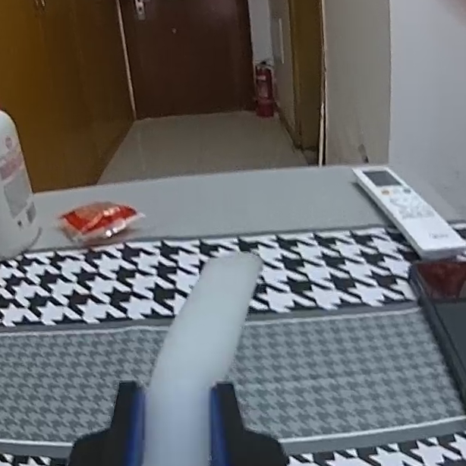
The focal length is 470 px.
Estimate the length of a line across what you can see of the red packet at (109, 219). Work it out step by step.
True size ~ 8.6 cm
Opposite edges: (60, 225), (141, 216)
Apparent size = sqrt((141 - 60)**2 + (225 - 216)**2) = 81 px
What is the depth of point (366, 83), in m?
1.351
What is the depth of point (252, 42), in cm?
342.4
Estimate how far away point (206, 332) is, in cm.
13.4
